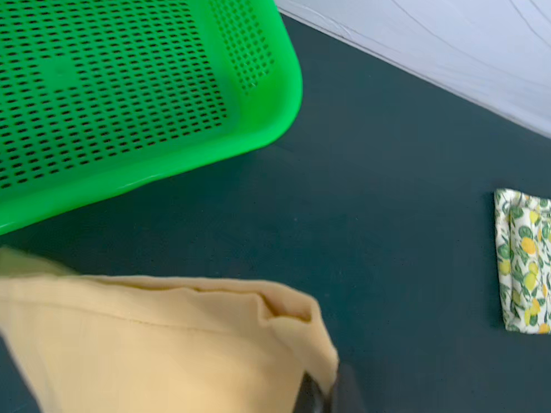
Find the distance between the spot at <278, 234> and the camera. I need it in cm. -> 41.5 cm
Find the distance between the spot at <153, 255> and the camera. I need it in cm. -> 37.6 cm
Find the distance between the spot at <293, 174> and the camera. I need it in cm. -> 43.0 cm
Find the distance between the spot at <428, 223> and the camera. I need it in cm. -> 47.9 cm
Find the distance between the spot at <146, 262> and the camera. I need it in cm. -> 37.2 cm
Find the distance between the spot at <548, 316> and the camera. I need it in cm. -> 48.4 cm
